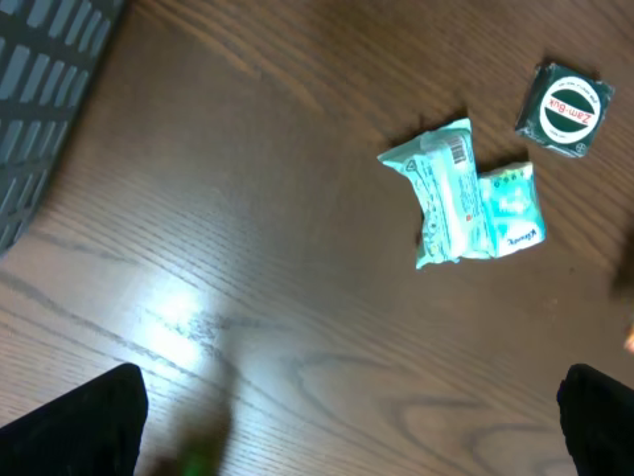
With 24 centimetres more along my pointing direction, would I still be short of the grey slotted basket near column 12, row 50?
No
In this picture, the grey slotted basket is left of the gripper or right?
Left
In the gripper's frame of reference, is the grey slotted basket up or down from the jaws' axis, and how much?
6.4 centimetres up
